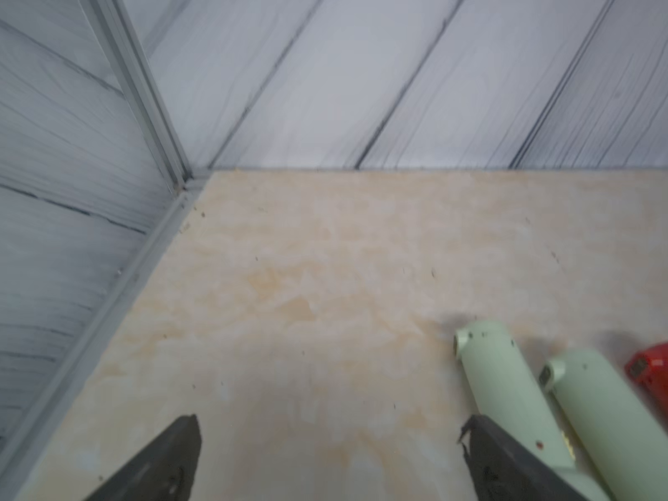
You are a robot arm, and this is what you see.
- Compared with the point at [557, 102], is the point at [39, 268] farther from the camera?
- nope
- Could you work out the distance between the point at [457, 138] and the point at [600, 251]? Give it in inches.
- I get 7.8 in.
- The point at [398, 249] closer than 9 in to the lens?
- nope
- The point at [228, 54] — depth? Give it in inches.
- The depth is 13.1 in.
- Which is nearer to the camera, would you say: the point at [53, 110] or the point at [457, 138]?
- Going with the point at [53, 110].
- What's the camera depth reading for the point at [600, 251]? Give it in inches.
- Estimated at 11.6 in.
